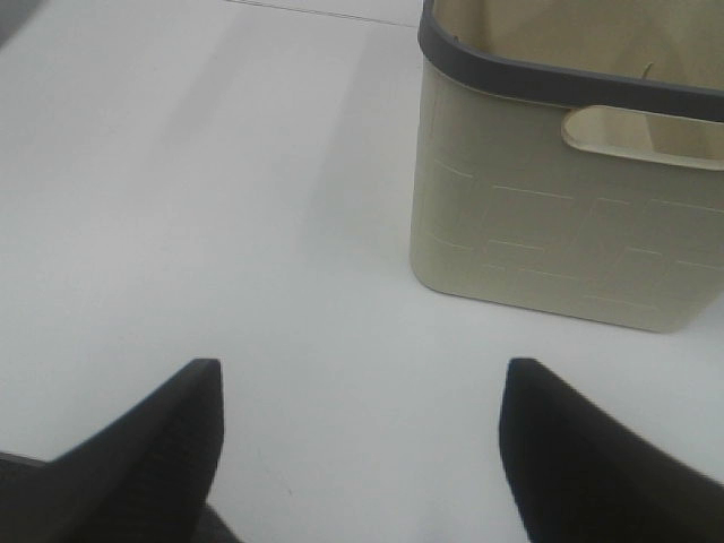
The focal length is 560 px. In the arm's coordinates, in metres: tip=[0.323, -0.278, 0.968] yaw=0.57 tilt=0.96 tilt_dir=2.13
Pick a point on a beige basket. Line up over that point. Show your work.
Beige basket: pixel (542, 215)
Spot straight below the gripper: below the picture
Error right in the picture ≈ 0.107 m
Error up in the picture ≈ 0.152 m
Picture right, in the arm's axes = (cos(yaw), sin(yaw)) = (cos(0.57), sin(0.57)) = (0.842, 0.540)
Picture up, in the arm's axes = (-sin(yaw), cos(yaw)) = (-0.540, 0.842)
Move = error right * picture right + error up * picture up = 0.107 * (0.842, 0.540) + 0.152 * (-0.540, 0.842) = (0.008, 0.186) m
New position = tip + move = (0.323, -0.278) + (0.008, 0.186) = (0.331, -0.092) m
Distance to move = sqrt(0.008^2 + 0.186^2) = 0.186 m
Lined up to begin with (within 0.02 m)? 0.186 >= 0.02, so no
